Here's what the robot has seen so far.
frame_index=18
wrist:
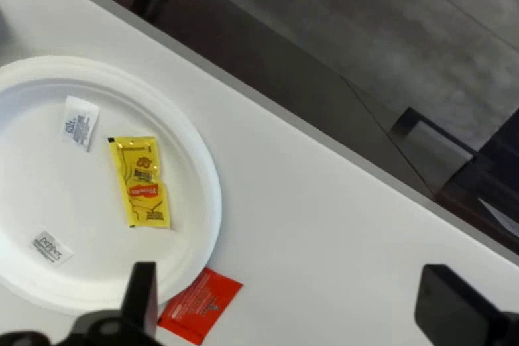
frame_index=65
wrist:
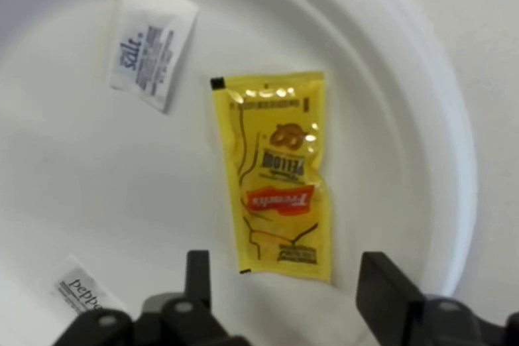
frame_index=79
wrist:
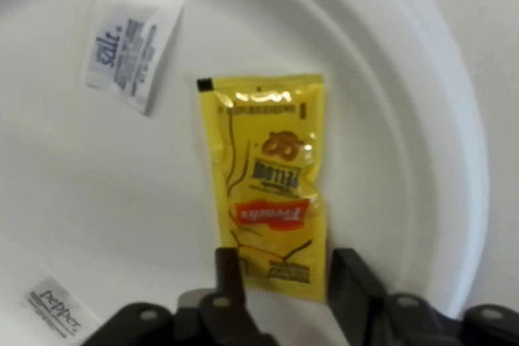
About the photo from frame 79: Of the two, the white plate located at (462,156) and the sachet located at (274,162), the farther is the sachet.
